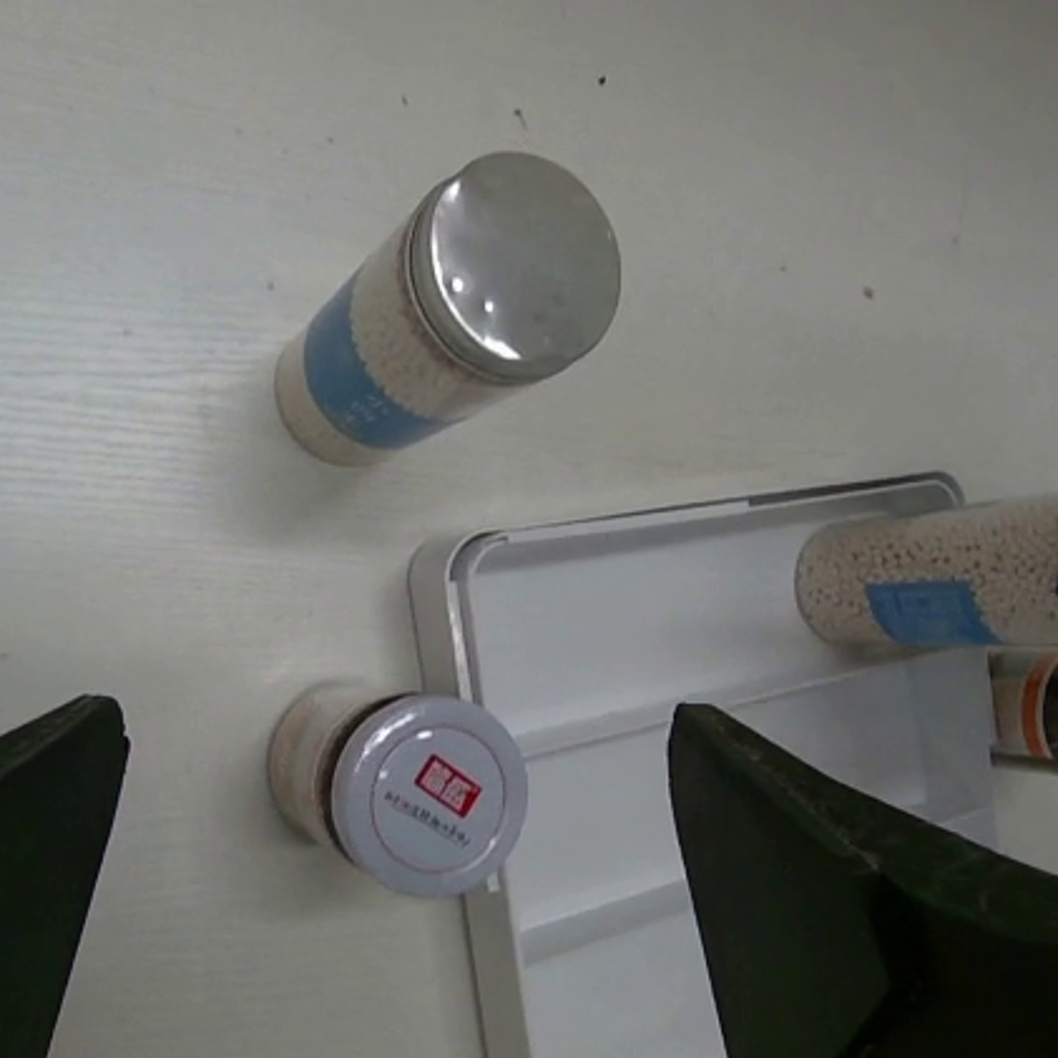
Q: Does the silver-lidded jar at x=491, y=287 measure wider than 9.3 cm across?
A. Yes B. No
A: B.
Q: Say the depth of the white ridged plastic tray at x=586, y=627.
A. 131.0 cm B. 24.0 cm C. 42.2 cm D. 74.4 cm
A: C.
Q: Which is farther out, the tall jar at x=966, y=576 or the silver-lidded jar at x=491, y=287?
A. the tall jar B. the silver-lidded jar
A: A.
